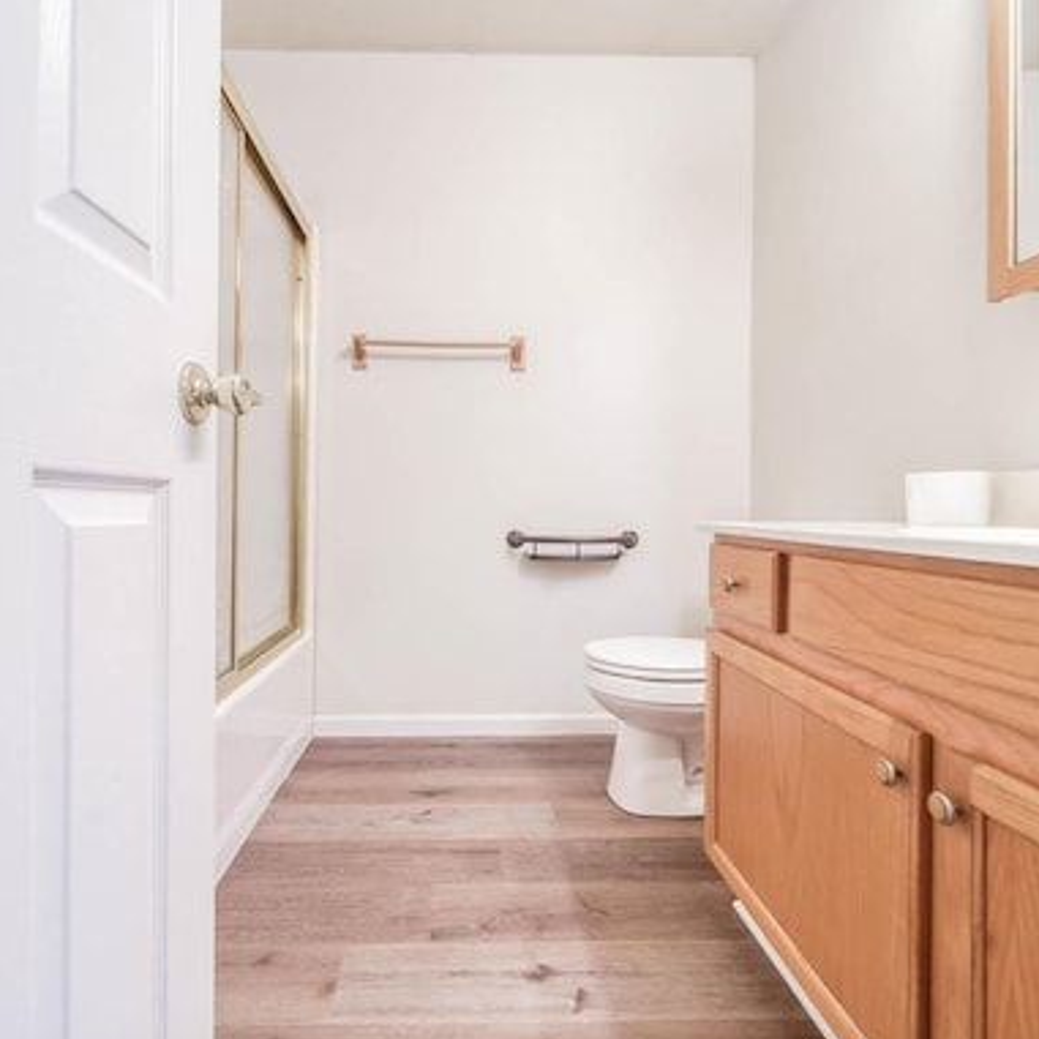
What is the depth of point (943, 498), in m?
1.156
